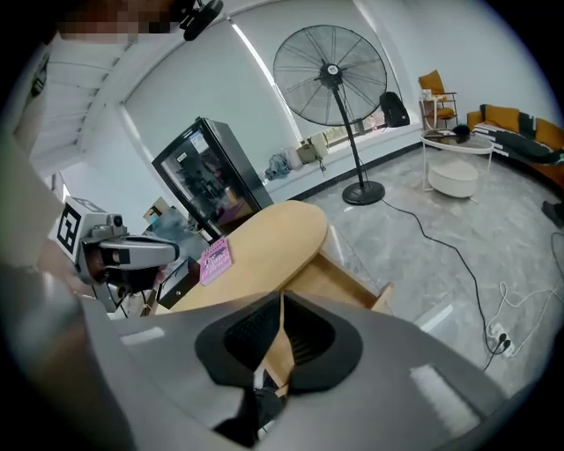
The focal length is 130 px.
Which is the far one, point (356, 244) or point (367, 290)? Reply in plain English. Point (356, 244), I'd say.
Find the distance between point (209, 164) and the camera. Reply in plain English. Maybe 24.1in.
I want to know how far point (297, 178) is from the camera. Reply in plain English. Maybe 56.5in.
